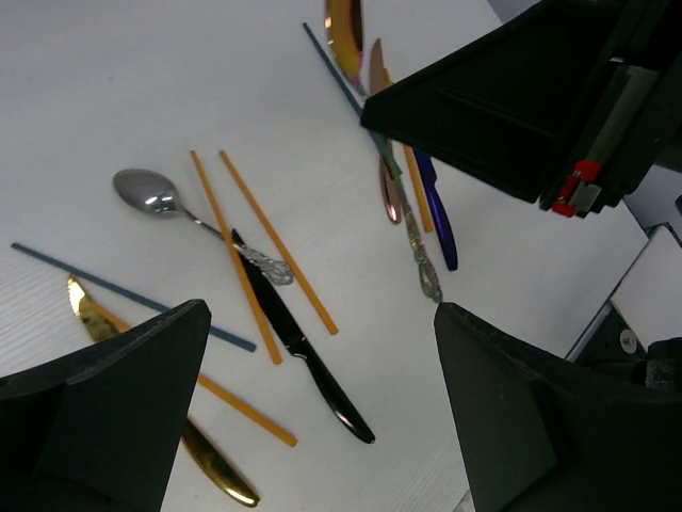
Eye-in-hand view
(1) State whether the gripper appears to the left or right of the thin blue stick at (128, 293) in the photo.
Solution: Right
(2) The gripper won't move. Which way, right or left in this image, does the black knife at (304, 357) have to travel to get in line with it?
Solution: Right
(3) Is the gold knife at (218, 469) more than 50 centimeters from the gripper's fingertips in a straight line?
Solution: No
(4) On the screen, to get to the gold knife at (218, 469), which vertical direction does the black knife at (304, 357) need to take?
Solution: Down
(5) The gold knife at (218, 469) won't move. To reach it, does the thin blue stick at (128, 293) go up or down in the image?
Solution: Down
